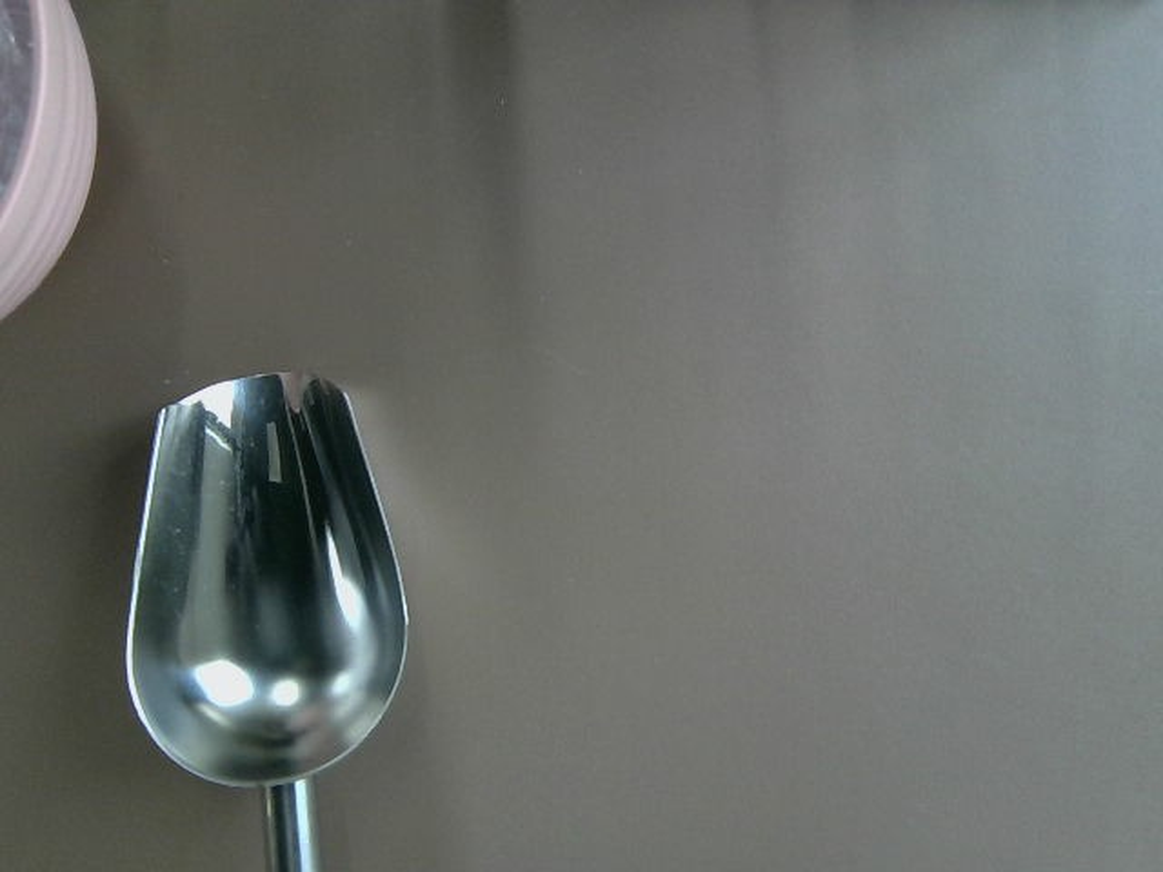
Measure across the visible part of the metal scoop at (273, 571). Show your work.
Physical size ≈ 14.5 cm
Opposite edges: (252, 785), (293, 376)
Size in the image = √((293 − 252)² + (785 − 376)²) = 411 px
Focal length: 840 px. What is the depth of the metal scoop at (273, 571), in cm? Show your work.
Distance = focal length × physical size ÷ size in the image = 840 × 14.5 ÷ 411 = 29.6 cm
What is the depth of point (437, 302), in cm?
33.2
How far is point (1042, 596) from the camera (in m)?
0.345
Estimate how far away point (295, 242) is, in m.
0.329
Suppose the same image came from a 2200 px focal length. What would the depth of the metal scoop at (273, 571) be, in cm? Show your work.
Distance = focal length × physical size ÷ size in the image = 2200 × 14.5 ÷ 411 = 77.6 cm
